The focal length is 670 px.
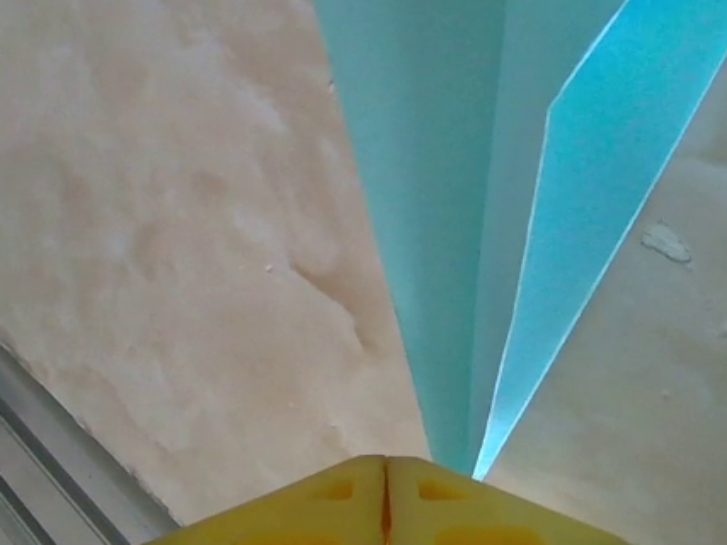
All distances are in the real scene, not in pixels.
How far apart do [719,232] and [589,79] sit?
0.029 m

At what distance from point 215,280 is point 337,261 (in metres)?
0.037

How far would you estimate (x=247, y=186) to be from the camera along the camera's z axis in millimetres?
145

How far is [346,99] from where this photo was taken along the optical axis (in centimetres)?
12.6

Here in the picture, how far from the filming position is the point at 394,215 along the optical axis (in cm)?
12.4

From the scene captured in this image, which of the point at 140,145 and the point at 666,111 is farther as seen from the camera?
the point at 140,145

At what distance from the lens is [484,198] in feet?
0.369

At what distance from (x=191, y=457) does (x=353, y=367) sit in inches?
2.43

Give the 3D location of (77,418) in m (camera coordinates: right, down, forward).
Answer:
(-0.085, 0.043, 0.203)

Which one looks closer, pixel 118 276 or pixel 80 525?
pixel 118 276

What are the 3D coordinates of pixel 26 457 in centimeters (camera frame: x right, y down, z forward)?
(-11.2, 6.1, 22.9)

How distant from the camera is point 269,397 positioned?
151mm

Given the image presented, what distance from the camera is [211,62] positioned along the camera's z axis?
146 mm

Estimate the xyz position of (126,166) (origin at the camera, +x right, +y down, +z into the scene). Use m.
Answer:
(-0.060, -0.027, 0.170)

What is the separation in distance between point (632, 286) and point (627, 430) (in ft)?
0.074

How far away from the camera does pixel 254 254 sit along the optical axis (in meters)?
0.147

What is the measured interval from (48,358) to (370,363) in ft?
0.406

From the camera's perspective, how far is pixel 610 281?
4.00 inches

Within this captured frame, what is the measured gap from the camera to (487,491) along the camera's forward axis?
0.261ft

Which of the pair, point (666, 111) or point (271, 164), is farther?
point (271, 164)

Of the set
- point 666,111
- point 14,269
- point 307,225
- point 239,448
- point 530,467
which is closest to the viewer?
point 666,111

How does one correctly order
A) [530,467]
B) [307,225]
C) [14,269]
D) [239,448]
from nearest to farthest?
[530,467] < [307,225] < [239,448] < [14,269]

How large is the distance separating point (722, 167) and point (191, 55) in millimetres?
112
